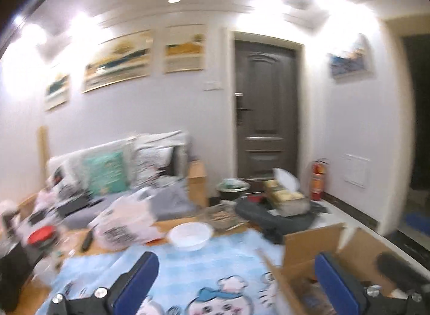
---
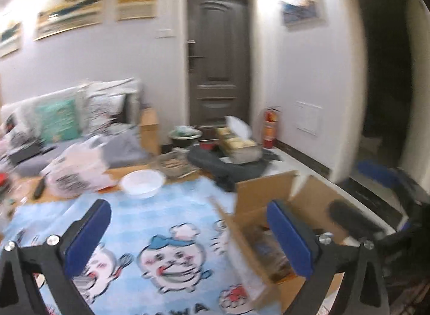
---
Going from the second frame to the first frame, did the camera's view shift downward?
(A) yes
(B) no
B
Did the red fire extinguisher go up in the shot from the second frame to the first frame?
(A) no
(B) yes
A
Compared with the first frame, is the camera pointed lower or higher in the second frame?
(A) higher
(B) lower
B
